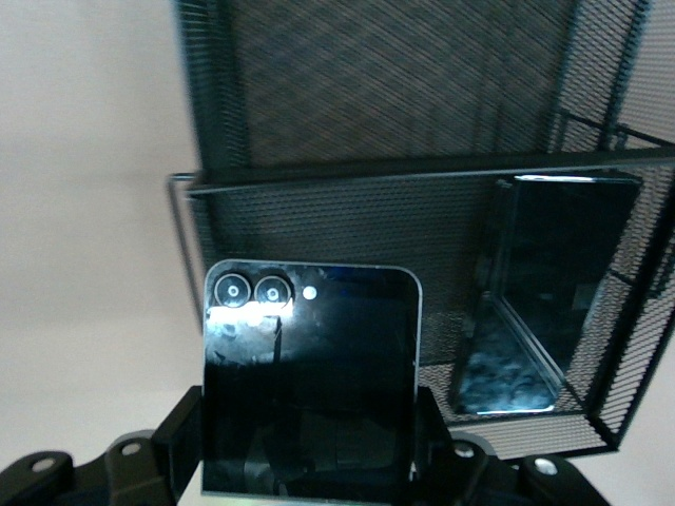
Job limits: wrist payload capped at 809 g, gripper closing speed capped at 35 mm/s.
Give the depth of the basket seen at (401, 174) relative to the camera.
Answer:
16.6 centimetres.
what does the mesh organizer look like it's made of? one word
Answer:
Metal
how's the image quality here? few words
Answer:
Soft and a bit grainy.
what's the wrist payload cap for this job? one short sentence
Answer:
The wrist payload cap is 809 g.
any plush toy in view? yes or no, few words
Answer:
No, no plush toy.
